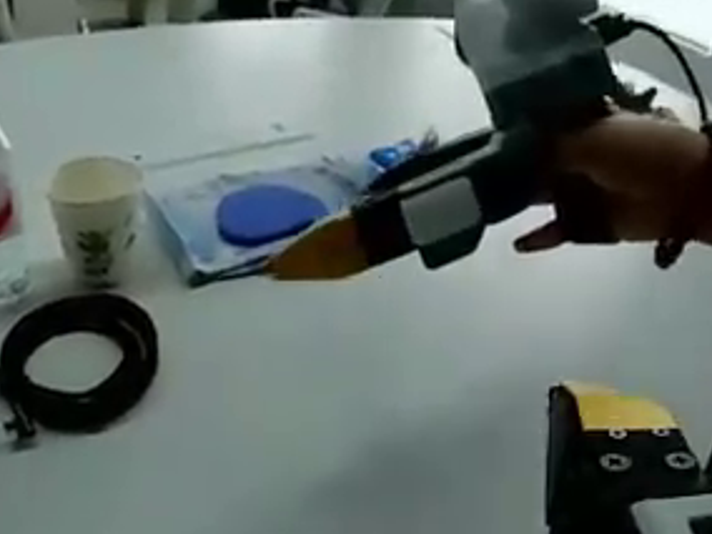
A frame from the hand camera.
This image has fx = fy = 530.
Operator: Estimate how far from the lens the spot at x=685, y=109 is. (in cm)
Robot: 126.6
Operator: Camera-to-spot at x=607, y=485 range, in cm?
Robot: 8.0
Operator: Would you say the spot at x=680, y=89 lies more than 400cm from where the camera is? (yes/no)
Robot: No
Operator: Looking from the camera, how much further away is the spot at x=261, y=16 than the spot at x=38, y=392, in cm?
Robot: 219.9
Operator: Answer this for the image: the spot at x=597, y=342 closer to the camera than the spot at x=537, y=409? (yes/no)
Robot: No
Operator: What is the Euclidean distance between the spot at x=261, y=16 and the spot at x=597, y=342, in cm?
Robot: 251.9
